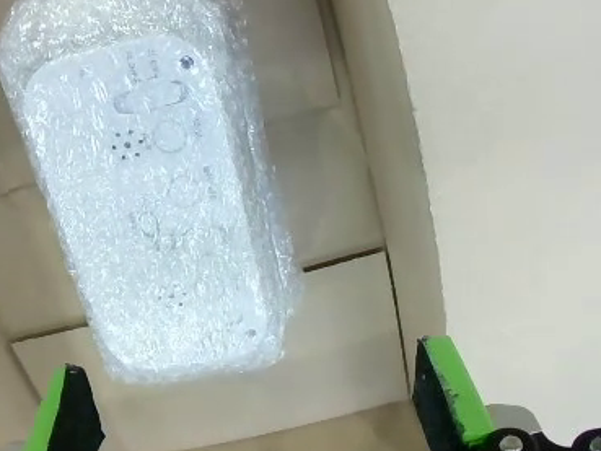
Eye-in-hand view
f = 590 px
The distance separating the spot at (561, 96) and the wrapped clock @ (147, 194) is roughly 6.3 inches.
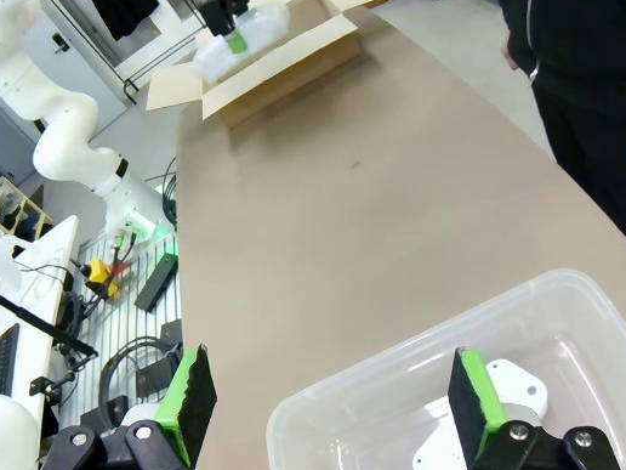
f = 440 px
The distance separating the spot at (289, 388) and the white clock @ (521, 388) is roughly 11.0 inches.
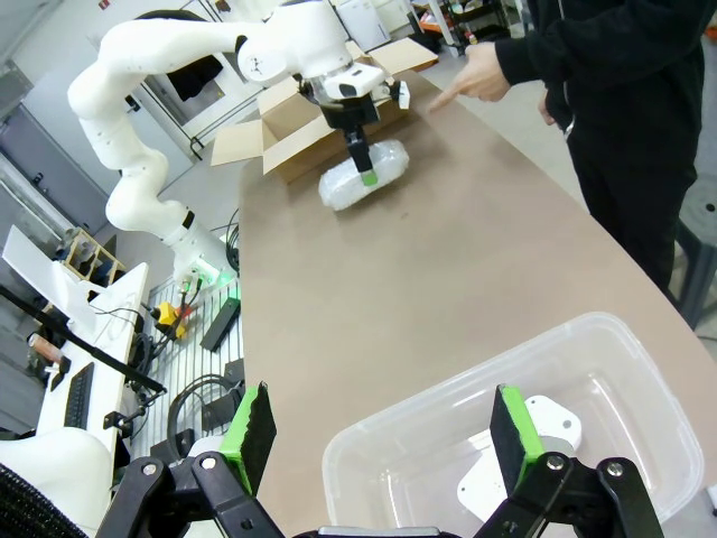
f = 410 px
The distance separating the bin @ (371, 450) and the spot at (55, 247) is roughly 171.1 inches.
